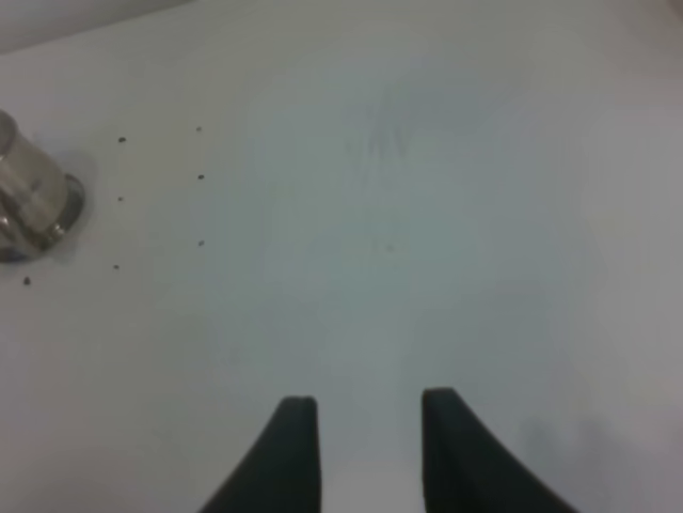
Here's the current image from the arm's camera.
Input: camera to the point at (495,201) distance pls
Measure in centimetres. Digits only.
Output: 46.7
Input: camera to the point at (596,444) distance pls
Measure in centimetres. Digits only.
Output: 35.5
Input: camera to the point at (46,335) distance pls
Measure in centimetres. Digits only.
Output: 47.3
Input: camera to the point at (598,166) distance pls
Measure in centimetres. Digits only.
Output: 46.8
Input: camera to the point at (649,195) distance pls
Measure in centimetres. Digits only.
Output: 44.5
Input: camera to the point at (660,169) distance pls
Measure in centimetres. Digits only.
Output: 45.6
Input: I'd like the distance from the camera to the point at (398,232). Measure in centimetres. Digits only.
Output: 46.7
